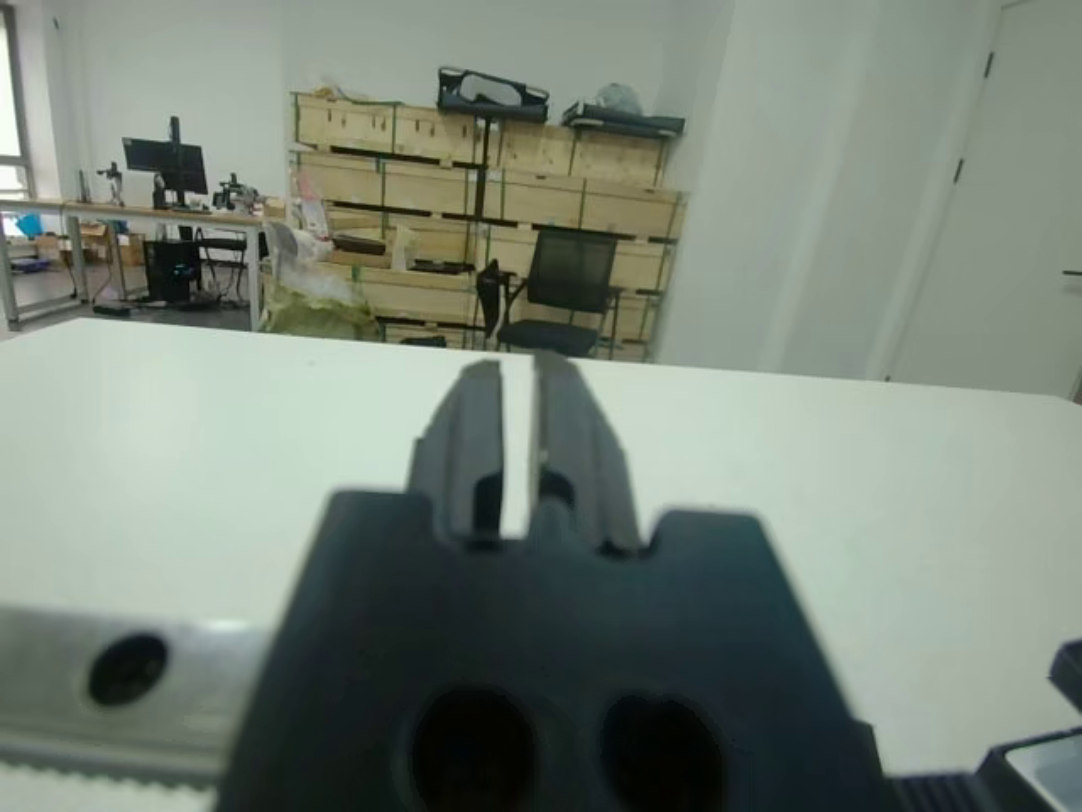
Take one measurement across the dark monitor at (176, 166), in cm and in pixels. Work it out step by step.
True size ≈ 45.9 cm
Opposite edges: (128, 161), (203, 170)
Apparent size = √((203 - 128)² + (170 - 161)²) = 76 px
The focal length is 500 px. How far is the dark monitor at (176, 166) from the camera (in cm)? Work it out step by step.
Depth = focal length · true size / apparent size = 500 · 45.9 / 76 = 302.0 cm
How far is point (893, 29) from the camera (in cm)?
217.0
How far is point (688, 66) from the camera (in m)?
2.570
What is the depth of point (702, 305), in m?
2.590
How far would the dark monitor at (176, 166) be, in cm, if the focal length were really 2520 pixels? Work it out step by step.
Depth = focal length · true size / apparent size = 2520 · 45.9 / 76 = 1521.9 cm
